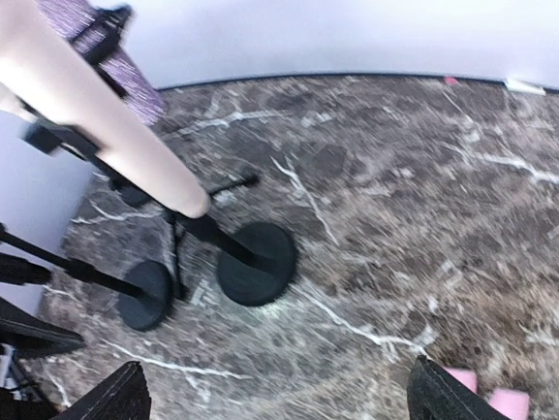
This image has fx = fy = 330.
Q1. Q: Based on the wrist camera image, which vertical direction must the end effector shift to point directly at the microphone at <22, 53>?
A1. up

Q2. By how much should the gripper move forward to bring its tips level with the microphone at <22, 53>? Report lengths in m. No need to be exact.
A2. 0.05

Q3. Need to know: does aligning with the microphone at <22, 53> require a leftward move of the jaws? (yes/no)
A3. Yes.

